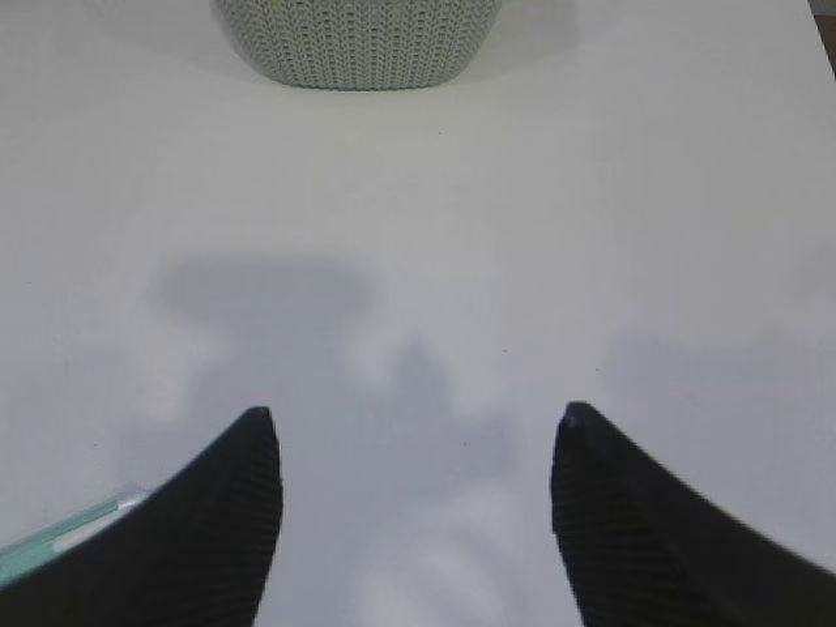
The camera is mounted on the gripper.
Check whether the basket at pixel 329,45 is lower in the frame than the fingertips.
no

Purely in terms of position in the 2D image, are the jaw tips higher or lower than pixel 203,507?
higher

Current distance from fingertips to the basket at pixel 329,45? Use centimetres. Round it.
approx. 24 cm

